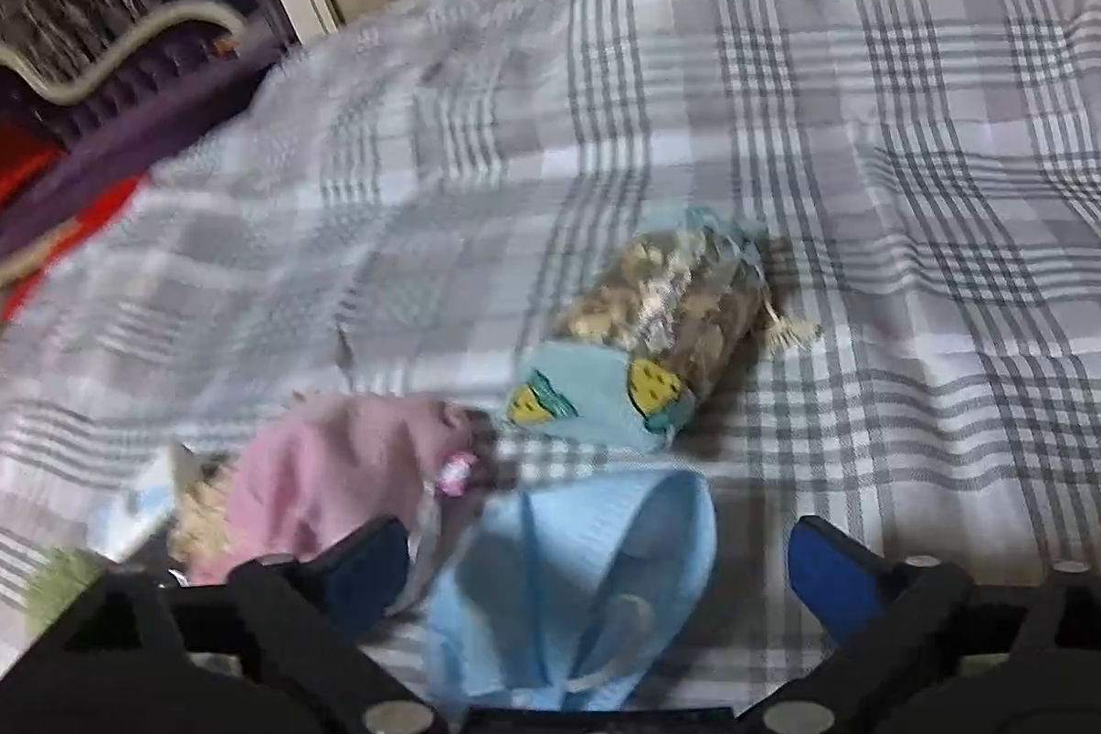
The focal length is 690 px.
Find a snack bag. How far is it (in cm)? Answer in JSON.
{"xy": [639, 351], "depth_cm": 22.0}
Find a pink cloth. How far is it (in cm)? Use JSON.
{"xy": [339, 462], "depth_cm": 20.9}
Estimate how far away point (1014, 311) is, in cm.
25.0
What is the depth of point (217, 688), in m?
0.06
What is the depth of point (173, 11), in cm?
139.0
